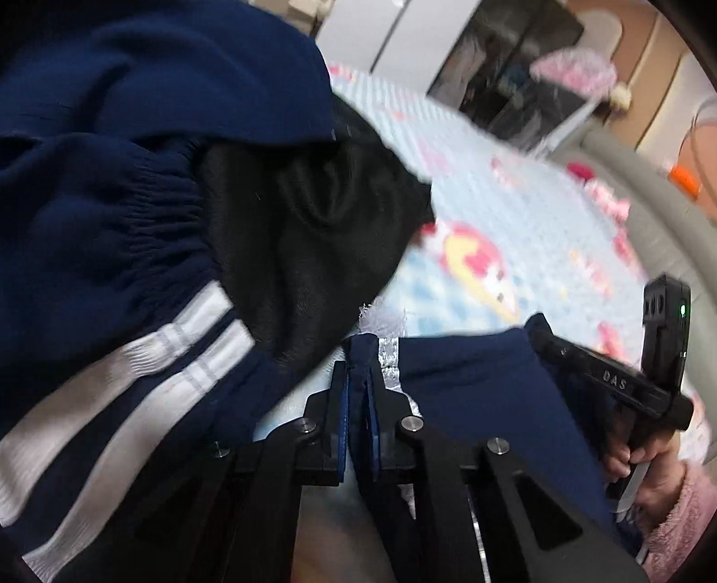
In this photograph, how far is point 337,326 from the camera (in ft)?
0.367

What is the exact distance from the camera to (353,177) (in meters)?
0.155

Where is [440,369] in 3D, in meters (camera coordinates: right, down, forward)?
(0.038, 0.036, 0.124)

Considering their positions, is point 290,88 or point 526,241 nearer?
point 290,88

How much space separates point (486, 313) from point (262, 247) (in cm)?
15.6

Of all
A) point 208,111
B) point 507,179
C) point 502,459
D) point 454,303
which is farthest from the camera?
point 507,179

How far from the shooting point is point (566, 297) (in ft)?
0.969

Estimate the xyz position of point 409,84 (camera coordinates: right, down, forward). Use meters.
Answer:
(0.329, -1.318, 1.399)

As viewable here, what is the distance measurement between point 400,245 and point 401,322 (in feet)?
0.148

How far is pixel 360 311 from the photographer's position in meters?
0.125

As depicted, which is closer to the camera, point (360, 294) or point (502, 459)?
point (502, 459)

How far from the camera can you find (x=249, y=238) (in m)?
0.094

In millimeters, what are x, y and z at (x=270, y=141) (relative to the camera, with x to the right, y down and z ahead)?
(-42, -73, 117)

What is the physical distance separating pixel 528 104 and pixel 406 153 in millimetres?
1994

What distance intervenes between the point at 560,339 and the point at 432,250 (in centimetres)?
13.0

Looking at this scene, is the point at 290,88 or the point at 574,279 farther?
the point at 574,279

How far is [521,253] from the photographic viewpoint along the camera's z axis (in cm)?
30.1

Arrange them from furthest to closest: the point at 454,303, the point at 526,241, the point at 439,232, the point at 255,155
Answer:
the point at 526,241 > the point at 439,232 > the point at 454,303 > the point at 255,155

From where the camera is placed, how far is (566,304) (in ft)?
0.918

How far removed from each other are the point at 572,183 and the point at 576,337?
2.823 ft

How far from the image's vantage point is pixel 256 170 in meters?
0.109

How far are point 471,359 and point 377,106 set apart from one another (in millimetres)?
610

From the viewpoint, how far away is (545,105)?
4.621 ft
